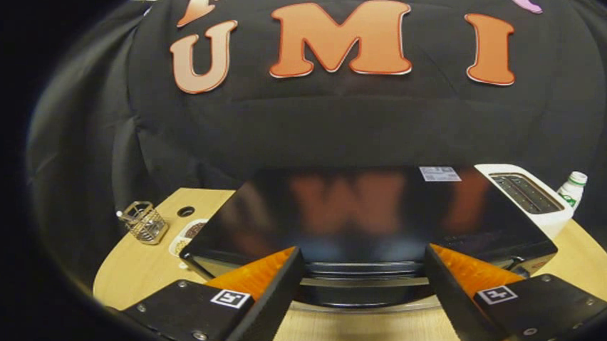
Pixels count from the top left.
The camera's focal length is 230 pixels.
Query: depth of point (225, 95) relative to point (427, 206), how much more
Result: around 48.7 cm
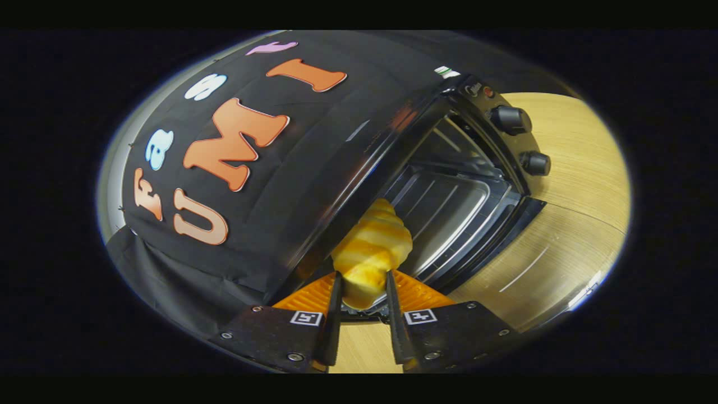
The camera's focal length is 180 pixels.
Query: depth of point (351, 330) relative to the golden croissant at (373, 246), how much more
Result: around 14.7 cm
